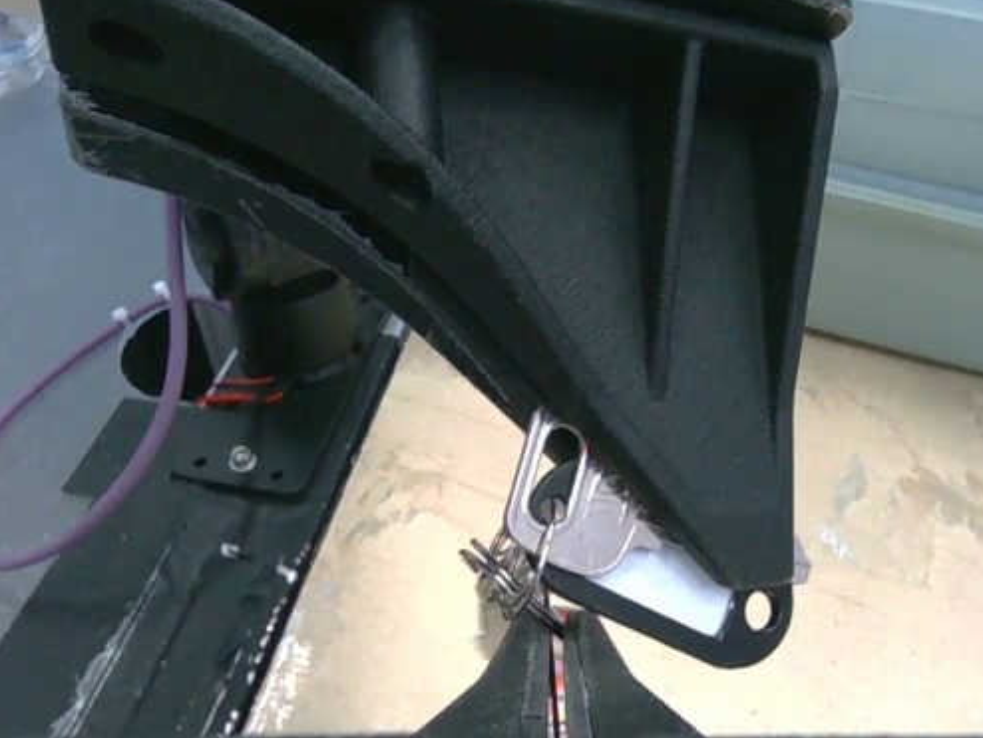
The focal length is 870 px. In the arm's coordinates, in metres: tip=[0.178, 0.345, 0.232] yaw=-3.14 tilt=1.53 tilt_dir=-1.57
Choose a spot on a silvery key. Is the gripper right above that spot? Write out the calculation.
Silvery key: at (588, 528)
Spot straight below the gripper: (557, 602)
Error right in the image ~ 0.002 m
Error up in the image ~ -0.004 m
Image right, in the arm's axes = (cos(yaw), sin(yaw)) = (cos(-3.14), sin(-3.14)) = (-1.000, -0.002)
Image up, in the arm's axes = (-sin(yaw), cos(yaw)) = (0.002, -1.000)
Move = error right * image right + error up * image up = 0.002 * (-1.000, -0.002) + (-0.004) * (0.002, -1.000) = (-0.002, 0.004) m
Target = tip + move = (0.178, 0.345) + (-0.002, 0.004) = (0.176, 0.349) m
Distance to move = sqrt((-0.002)**2 + 0.004**2) = 0.004 m
Lined up (within 0.02 m)? 0.004 < 0.02, so yes
